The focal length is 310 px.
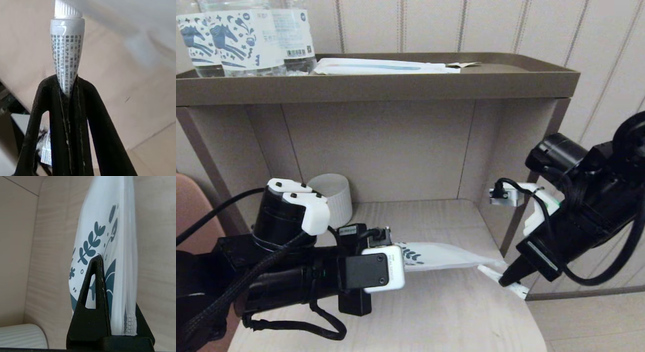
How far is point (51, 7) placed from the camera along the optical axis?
18.8 cm

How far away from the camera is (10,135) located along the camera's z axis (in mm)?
396

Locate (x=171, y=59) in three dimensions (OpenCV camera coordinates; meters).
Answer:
(0.044, -0.016, 0.179)

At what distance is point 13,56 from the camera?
0.677ft

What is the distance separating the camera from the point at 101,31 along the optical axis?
0.185 m

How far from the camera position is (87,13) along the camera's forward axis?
0.181 metres

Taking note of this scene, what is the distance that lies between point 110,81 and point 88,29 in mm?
35

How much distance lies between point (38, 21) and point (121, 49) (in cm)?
5.4

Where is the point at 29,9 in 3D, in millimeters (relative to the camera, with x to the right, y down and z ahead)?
(-38, -49, 192)

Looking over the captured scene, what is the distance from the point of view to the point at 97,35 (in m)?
0.186

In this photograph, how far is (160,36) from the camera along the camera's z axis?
17.4cm

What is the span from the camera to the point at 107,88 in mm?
195

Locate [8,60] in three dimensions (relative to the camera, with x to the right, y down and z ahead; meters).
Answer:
(-0.055, -0.019, 0.209)

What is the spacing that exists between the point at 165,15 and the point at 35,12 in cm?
7.7

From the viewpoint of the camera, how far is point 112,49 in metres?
0.186

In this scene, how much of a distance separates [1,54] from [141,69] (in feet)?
0.310
